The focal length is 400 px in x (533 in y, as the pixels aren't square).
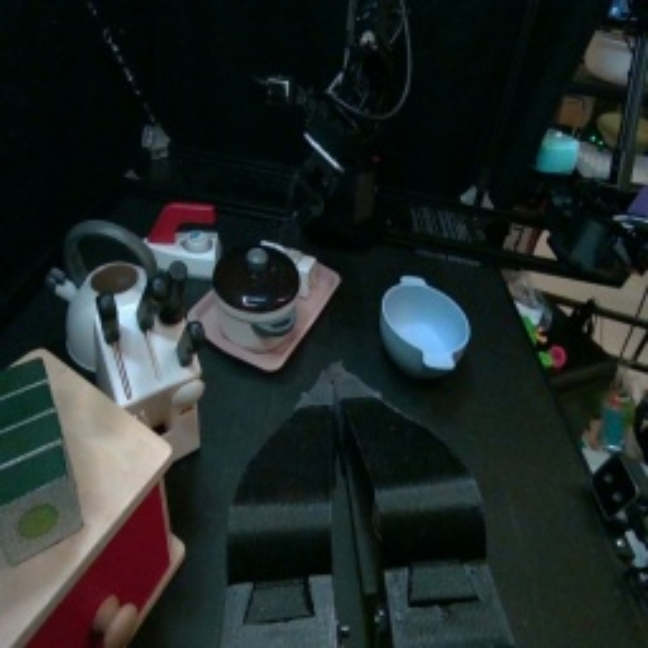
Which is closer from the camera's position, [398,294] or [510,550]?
[510,550]

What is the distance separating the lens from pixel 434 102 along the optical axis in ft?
2.820

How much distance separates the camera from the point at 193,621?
33.4 centimetres

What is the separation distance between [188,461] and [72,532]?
18.0 cm

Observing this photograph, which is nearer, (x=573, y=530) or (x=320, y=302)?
(x=573, y=530)

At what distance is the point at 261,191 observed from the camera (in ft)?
2.835

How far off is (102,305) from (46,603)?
17.0 centimetres

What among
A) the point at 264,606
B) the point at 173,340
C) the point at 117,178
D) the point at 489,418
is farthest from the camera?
the point at 117,178

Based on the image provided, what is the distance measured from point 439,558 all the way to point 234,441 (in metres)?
0.417

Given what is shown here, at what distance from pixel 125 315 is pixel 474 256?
0.643 metres

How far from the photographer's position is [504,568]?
15.59 inches

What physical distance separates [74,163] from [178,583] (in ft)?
1.935

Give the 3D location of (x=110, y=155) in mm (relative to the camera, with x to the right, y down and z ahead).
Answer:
(-424, -253, 775)

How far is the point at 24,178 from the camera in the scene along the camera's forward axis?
22.86 inches

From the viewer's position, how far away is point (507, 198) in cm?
90.8

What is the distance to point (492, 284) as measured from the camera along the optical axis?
731 millimetres

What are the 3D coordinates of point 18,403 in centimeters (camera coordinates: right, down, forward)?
(-20.6, 3.9, 26.4)

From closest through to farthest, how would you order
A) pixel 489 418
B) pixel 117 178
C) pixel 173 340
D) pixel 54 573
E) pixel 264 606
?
1. pixel 264 606
2. pixel 54 573
3. pixel 173 340
4. pixel 489 418
5. pixel 117 178

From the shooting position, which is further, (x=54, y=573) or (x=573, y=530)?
(x=573, y=530)

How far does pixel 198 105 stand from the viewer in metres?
0.921

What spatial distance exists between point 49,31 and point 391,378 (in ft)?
2.099

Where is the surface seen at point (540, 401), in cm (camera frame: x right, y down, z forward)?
(30.2, 7.8, 55.3)

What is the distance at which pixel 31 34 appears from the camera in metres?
0.564
